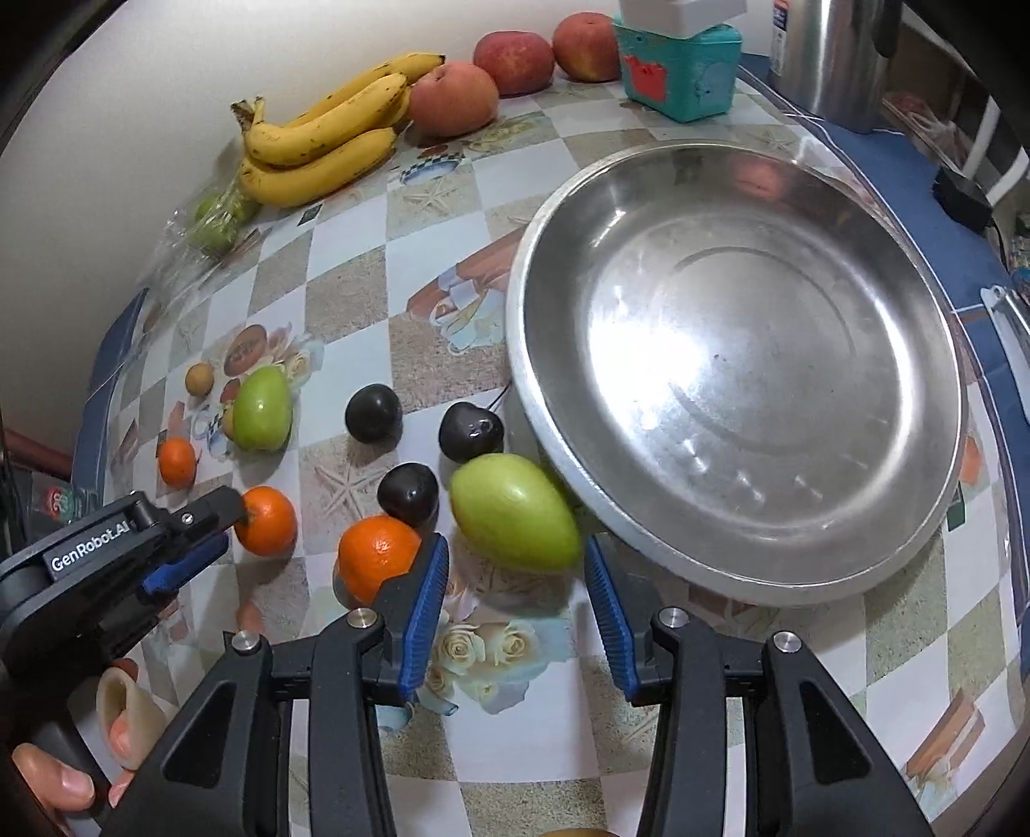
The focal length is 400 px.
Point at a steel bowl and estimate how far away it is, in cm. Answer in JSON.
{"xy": [741, 361], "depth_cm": 15.6}
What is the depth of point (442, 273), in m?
0.206
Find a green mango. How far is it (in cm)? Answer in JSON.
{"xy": [515, 512], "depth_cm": 13.0}
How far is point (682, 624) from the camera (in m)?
0.070
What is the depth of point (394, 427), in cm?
17.7
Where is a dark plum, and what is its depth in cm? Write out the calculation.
Position in the image: (407, 493)
Opposite edges: (383, 477), (438, 507)
Size in pixels = sqrt((438 - 383)**2 + (507 - 477)**2) = 63 px
Physical size ~ 2.7 cm
Depth = focal length * physical size / size in pixels = 400 * 2.7 / 63 = 17.1 cm
